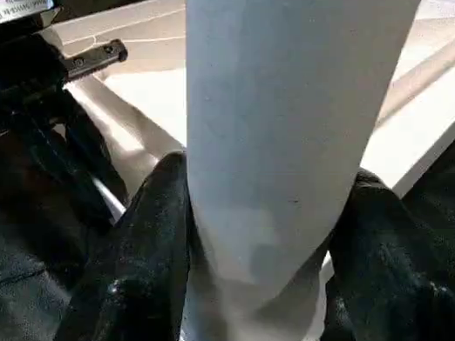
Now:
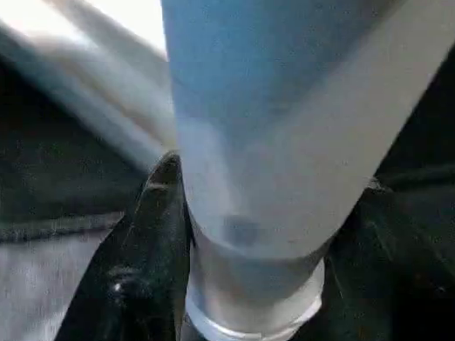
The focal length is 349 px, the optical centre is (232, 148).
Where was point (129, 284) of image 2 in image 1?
on the gripper
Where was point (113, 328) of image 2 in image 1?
on the gripper
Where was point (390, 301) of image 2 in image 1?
on the gripper
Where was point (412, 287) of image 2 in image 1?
on the gripper
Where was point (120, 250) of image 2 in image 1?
on the gripper
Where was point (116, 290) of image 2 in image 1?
on the gripper
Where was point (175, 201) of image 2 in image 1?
on the gripper
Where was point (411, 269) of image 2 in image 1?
on the gripper
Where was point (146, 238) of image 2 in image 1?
on the gripper
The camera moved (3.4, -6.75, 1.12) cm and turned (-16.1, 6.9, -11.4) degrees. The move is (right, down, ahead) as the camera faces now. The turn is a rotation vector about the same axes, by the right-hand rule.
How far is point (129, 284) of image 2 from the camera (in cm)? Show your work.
Same point in image 1: it moves with the camera, so can't triangulate
Depth by eye ≈ 5.9 cm
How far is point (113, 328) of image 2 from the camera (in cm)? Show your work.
Same point in image 1: it moves with the camera, so can't triangulate
Depth by eye ≈ 5.3 cm
